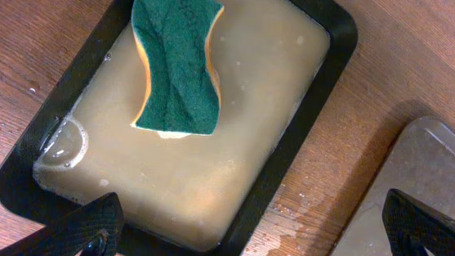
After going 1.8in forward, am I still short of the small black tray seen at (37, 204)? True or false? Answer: true
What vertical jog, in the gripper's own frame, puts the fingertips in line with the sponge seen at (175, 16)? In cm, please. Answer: up: 4.8cm
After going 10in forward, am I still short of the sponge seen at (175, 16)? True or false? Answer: false
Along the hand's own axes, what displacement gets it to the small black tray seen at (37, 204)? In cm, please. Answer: left: 16.1cm / down: 7.5cm / forward: 7.3cm
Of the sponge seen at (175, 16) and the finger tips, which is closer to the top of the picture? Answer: the sponge seen at (175, 16)
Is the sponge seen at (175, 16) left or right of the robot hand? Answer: left
